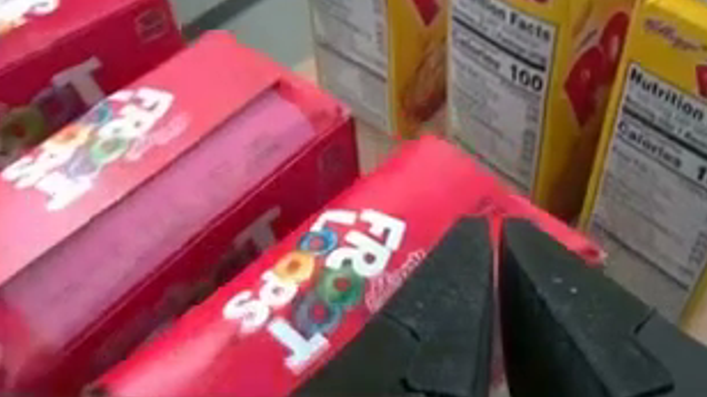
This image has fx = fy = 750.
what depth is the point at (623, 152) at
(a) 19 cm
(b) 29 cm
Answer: (a) 19 cm
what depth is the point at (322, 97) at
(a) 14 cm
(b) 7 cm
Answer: (a) 14 cm
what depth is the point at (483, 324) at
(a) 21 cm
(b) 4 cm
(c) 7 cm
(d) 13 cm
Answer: (c) 7 cm
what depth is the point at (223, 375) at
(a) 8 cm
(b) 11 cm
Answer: (b) 11 cm
